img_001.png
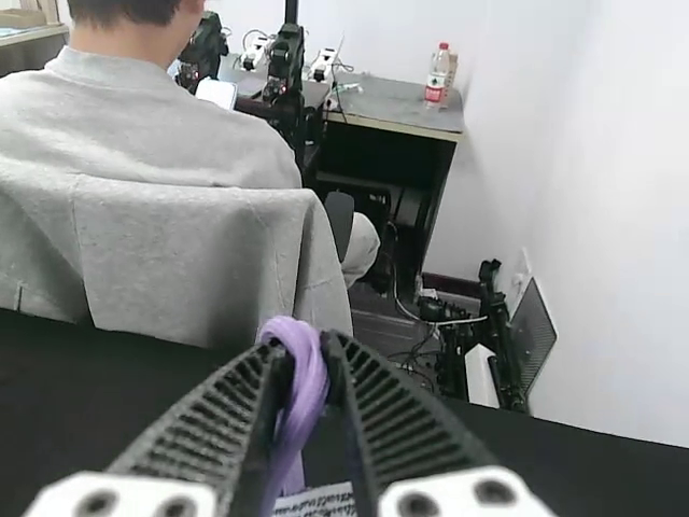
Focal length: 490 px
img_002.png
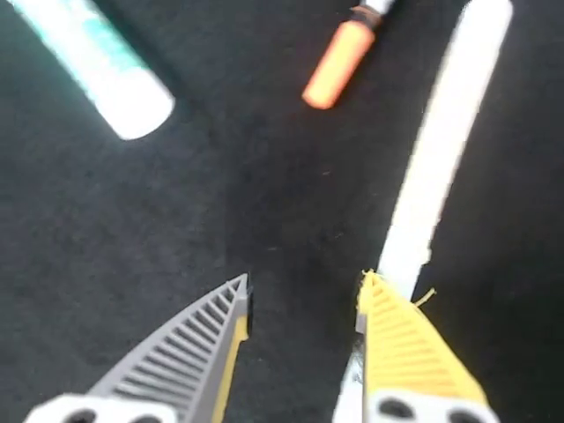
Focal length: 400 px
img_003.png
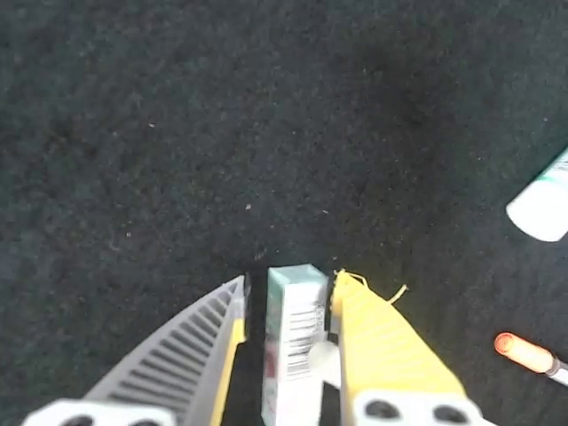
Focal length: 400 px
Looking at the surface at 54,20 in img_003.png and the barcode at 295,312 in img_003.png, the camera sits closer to the surface at 54,20 in img_003.png.
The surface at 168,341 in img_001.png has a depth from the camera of 585 millimeters.
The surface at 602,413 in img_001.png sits 1110 millimeters from the camera.
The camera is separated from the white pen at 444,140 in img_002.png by 132 millimeters.
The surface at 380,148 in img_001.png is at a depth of 2003 millimeters.
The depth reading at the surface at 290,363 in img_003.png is 129 millimeters.
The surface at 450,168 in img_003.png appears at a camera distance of 157 millimeters.
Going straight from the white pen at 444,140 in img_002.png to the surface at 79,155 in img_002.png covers 129 millimeters.
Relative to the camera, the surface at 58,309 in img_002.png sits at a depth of 154 millimeters.
